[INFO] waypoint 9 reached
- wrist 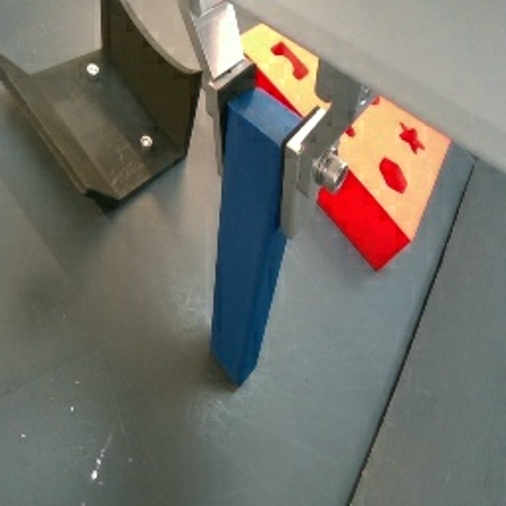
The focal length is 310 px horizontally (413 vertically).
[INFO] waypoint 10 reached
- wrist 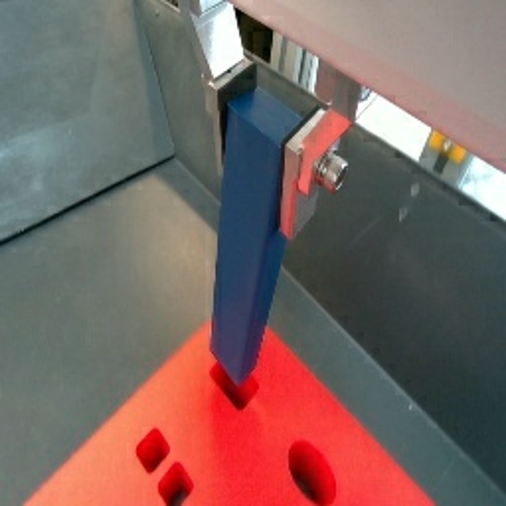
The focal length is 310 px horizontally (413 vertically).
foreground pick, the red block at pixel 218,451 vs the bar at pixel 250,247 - the bar
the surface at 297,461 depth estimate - 23cm
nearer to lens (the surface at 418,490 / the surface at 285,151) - the surface at 285,151
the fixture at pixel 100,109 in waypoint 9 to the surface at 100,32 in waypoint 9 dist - 9cm
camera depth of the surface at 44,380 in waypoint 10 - 28cm
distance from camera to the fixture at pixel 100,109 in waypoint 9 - 27cm
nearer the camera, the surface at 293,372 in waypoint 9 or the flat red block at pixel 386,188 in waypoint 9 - the surface at 293,372 in waypoint 9
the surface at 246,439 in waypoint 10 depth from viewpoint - 22cm
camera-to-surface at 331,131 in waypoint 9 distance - 11cm
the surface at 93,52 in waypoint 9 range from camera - 29cm
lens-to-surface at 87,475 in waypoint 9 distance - 18cm
